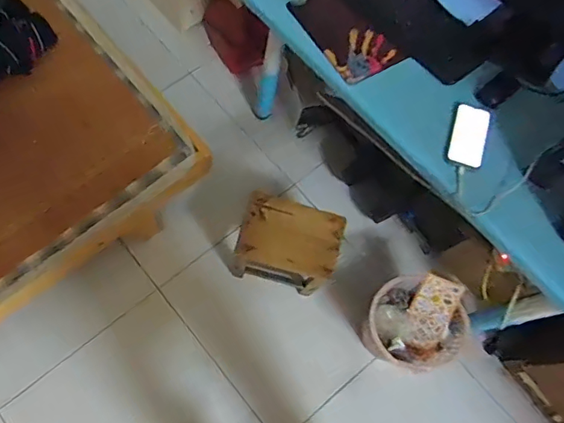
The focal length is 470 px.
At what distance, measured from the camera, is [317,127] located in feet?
5.678

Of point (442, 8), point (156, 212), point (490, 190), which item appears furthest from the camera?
point (156, 212)

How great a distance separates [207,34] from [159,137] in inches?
29.09

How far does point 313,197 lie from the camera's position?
1.730m

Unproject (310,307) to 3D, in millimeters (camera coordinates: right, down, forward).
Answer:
(78, 314, 1544)

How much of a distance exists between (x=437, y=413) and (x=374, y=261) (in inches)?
21.00

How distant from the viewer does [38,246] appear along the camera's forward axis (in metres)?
1.237

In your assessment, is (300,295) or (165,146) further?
(300,295)

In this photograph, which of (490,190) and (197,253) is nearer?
(490,190)

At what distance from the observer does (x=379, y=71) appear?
4.032 feet

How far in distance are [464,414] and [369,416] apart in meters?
0.285

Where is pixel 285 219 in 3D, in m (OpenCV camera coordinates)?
(0.000, 0.025, 1.347)

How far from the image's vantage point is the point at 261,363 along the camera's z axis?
152.0 centimetres

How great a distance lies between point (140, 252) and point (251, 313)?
417mm

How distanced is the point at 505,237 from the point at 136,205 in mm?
1022

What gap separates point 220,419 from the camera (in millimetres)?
1417

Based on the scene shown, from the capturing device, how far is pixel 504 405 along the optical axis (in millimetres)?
1550

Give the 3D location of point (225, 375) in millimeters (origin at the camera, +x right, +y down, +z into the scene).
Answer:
(-186, 520, 1456)

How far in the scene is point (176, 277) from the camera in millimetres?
1496

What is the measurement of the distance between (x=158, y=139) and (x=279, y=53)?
0.481 metres

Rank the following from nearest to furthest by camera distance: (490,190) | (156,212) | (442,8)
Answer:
(490,190) → (442,8) → (156,212)

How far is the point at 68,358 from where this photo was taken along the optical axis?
4.637 ft

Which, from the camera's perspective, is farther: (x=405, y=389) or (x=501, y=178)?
(x=405, y=389)
